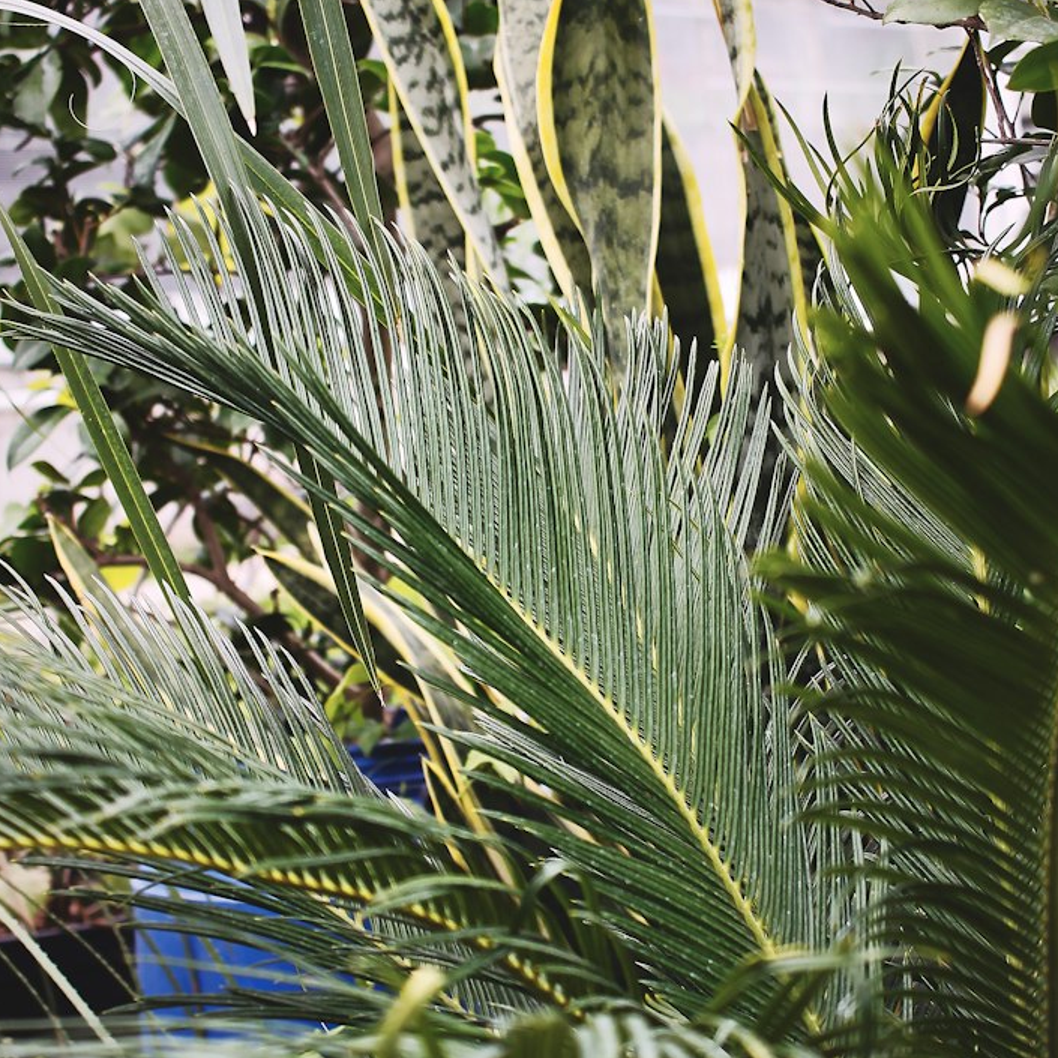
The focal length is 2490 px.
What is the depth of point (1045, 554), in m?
1.122
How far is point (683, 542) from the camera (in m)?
1.476
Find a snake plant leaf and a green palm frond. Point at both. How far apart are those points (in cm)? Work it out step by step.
Snake plant leaf: at (602, 99), depth ~ 199.2 cm
Green palm frond: at (538, 572), depth ~ 144.6 cm
Gap in the image plane ~ 38.7 cm
Depth gap = 199.2 - 144.6 = 54.6 cm
Total distance = sqrt(gap in the image plane**2 + depth gap**2) = sqrt(38.7**2 + 54.6**2) = 66.9 cm
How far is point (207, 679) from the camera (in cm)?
148.6
